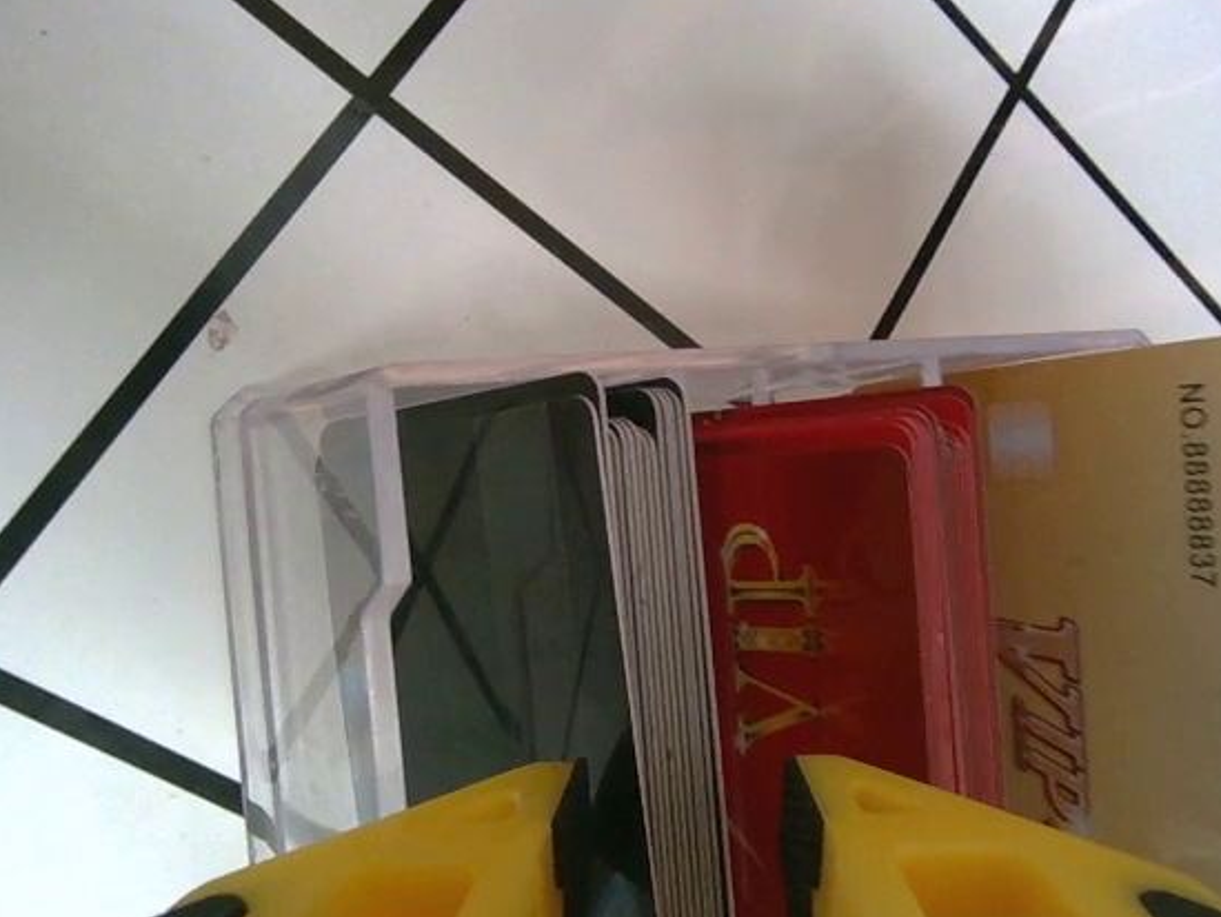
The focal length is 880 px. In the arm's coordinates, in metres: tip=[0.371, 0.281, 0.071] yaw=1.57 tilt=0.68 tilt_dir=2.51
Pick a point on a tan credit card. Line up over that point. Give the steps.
Tan credit card: at (1144, 507)
Spot straight below the gripper: (687, 805)
Error right in the picture ≈ 0.058 m
Error up in the picture ≈ 0.031 m
Picture right, in the arm's axes = (cos(yaw), sin(yaw)) = (cos(1.57), sin(1.57)) = (0.001, 1.000)
Picture up, in the arm's axes = (-sin(yaw), cos(yaw)) = (-1.000, 0.001)
Move = error right × picture right + error up × picture up = 0.058 × (0.001, 1.000) + 0.031 × (-1.000, 0.001) = (-0.031, 0.058) m
Goal = tip + move = (0.371, 0.281) + (-0.031, 0.058) = (0.340, 0.339) m
Length of the move = √((-0.031)² + 0.058²) = 0.066 m
Already lined up (within 0.02 m)? 0.066 ≥ 0.02, so no
